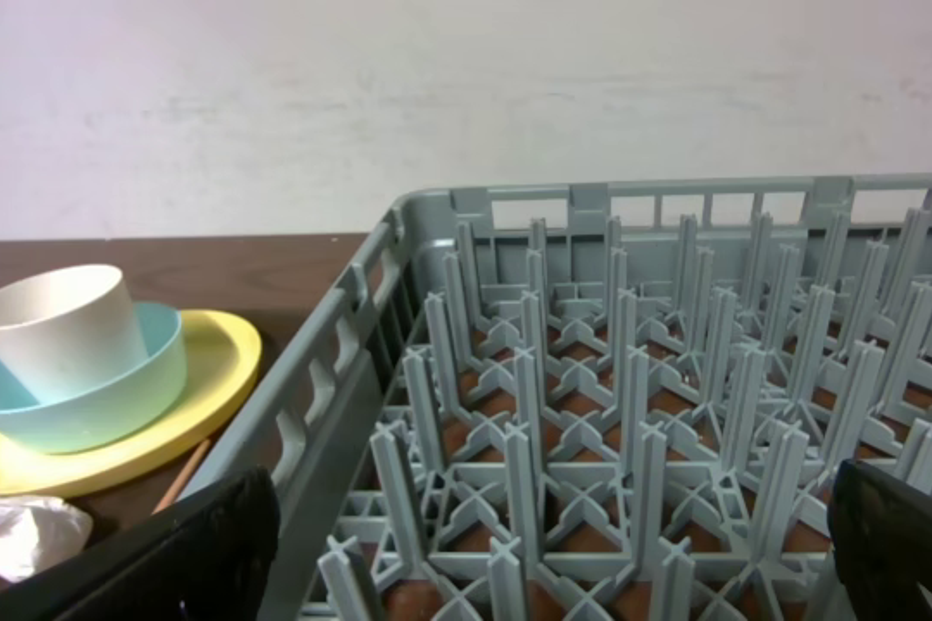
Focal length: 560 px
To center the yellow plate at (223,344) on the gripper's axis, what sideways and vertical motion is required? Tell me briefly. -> It's 24.5 centimetres to the left and 13.0 centimetres down.
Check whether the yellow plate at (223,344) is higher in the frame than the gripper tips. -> Yes.
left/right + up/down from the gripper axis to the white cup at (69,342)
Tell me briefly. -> Go 27.2 centimetres to the left and 7.8 centimetres down.
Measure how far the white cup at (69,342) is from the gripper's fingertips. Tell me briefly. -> 35.0 centimetres from the fingertips.
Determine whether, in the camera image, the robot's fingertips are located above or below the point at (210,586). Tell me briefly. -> In the camera image, the robot's fingertips are above the point at (210,586).
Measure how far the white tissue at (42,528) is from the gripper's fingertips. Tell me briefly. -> 28.8 centimetres from the fingertips.
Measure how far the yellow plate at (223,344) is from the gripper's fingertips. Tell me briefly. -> 41.0 centimetres from the fingertips.
